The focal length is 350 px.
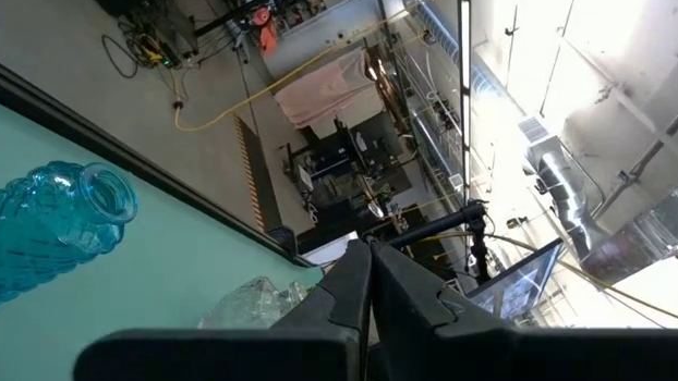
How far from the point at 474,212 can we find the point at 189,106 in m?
2.334

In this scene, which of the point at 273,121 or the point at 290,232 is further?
the point at 273,121

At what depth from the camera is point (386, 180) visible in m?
4.837

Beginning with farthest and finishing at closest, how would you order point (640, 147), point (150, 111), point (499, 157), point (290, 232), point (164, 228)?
point (499, 157), point (640, 147), point (150, 111), point (290, 232), point (164, 228)

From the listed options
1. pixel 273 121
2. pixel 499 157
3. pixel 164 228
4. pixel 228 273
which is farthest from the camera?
pixel 273 121

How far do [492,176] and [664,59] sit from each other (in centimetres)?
224.1

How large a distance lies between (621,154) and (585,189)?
0.604m

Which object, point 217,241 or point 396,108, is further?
point 396,108

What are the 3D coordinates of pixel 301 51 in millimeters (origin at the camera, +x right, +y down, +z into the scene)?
(-582, -2143, 5452)

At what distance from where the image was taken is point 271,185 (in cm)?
369.2

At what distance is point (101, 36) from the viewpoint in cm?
202.3

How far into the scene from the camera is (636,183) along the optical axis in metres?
2.855

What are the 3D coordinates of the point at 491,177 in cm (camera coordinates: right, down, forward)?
(192.5, -15.8, 445.6)

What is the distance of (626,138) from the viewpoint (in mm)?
2803

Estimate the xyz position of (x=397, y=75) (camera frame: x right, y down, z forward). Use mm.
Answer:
(829, -1639, 5038)

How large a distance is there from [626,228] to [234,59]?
456.0 centimetres

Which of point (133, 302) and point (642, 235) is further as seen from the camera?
point (642, 235)

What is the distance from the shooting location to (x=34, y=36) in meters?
1.546

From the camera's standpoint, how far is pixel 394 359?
0.081 m

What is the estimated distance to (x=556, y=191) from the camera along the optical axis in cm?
358.2

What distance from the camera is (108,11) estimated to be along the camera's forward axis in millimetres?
2204

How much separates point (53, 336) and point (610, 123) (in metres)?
3.660

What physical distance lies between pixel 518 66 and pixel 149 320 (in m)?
4.141
